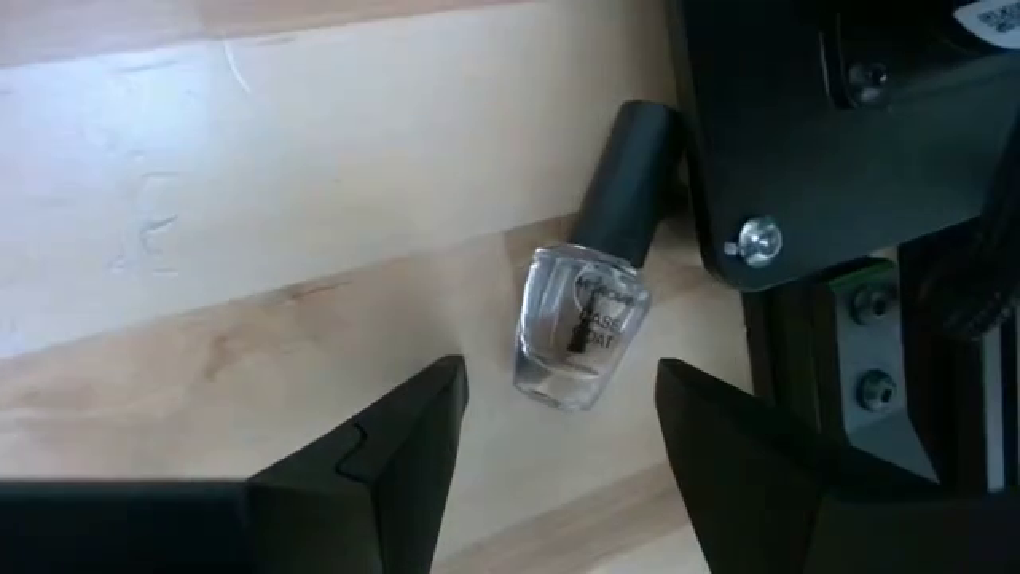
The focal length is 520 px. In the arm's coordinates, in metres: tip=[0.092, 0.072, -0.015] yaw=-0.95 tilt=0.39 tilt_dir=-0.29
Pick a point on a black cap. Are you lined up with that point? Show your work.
Black cap: at (628, 185)
Where the gripper would land: (558, 376)
Offset right in the image ≈ 0.014 m
Offset up in the image ≈ 0.040 m
Image right, in the arm's axes = (cos(yaw), sin(yaw)) = (cos(-0.95), sin(-0.95)) = (0.582, -0.813)
Image up, in the arm's axes = (-sin(yaw), cos(yaw)) = (0.813, 0.582)
Move = offset right * image right + offset up * image up = 0.014 * (0.582, -0.813) + 0.040 * (0.813, 0.582) = (0.041, 0.012) m
Goal = tip + move = (0.092, 0.072) + (0.041, 0.012) = (0.133, 0.084) m
Length of the move = sqrt(0.041^2 + 0.012^2) = 0.043 m
Lined up (within 0.02 m)? 0.043 >= 0.02, so no
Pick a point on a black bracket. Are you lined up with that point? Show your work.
Black bracket: at (799, 144)
Where the gripper would land: (558, 376)
Offset right in the image ≈ 0.045 m
Offset up in the image ≈ 0.048 m
Image right, in the arm's axes = (cos(yaw), sin(yaw)) = (cos(-0.95), sin(-0.95)) = (0.582, -0.813)
Image up, in the arm's axes = (-sin(yaw), cos(yaw)) = (0.813, 0.582)
Move = offset right * image right + offset up * image up = 0.045 * (0.582, -0.813) + 0.048 * (0.813, 0.582) = (0.065, -0.009) m
Goal = tip + move = (0.092, 0.072) + (0.065, -0.009) = (0.157, 0.063) m
Length of the move = sqrt(0.065^2 + (-0.009)^2) = 0.066 m
Lined up (within 0.02 m)? 0.066 >= 0.02, so no
